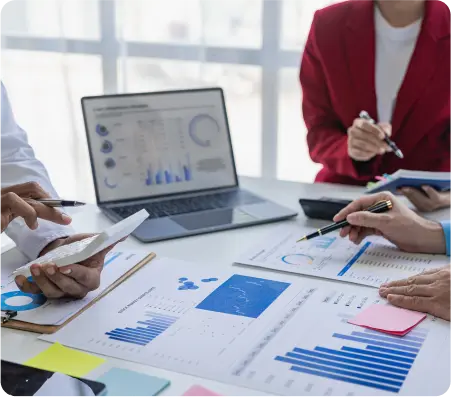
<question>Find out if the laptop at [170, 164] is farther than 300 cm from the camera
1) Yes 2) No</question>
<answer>2)</answer>
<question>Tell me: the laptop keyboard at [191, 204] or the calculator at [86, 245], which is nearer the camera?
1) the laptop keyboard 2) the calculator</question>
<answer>2)</answer>
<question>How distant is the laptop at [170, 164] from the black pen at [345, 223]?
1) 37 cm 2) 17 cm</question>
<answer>1)</answer>
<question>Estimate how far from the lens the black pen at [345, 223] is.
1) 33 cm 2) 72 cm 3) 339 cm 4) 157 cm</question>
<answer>4)</answer>
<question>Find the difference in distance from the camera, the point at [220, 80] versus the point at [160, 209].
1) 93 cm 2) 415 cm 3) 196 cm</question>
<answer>1)</answer>
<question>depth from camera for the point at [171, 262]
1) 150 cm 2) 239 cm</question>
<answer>1)</answer>
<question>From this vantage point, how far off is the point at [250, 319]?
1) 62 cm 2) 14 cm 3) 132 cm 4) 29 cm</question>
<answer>3)</answer>
